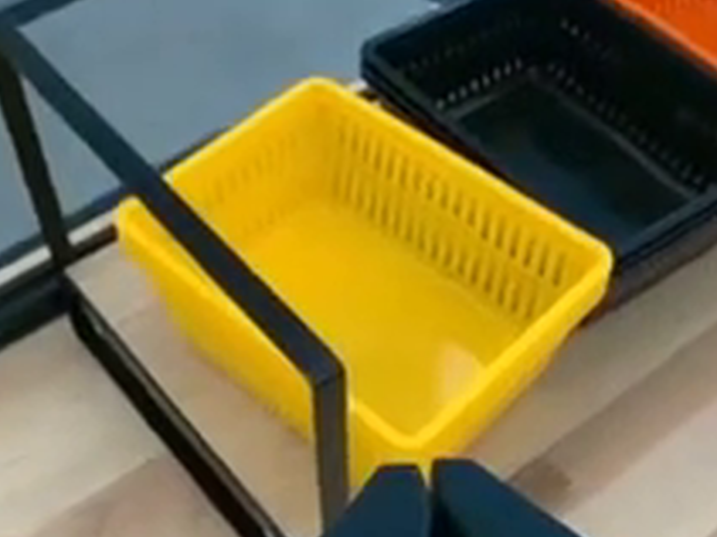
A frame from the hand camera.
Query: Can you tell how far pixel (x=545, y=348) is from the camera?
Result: 39.3 cm.
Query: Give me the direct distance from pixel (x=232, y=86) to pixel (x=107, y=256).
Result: 148.9 cm.
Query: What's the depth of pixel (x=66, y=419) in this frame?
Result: 49.0 cm.
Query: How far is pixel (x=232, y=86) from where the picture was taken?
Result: 194.8 cm.
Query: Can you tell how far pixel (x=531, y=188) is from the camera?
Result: 50.0 cm.
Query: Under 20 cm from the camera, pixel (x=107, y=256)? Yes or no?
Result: No.
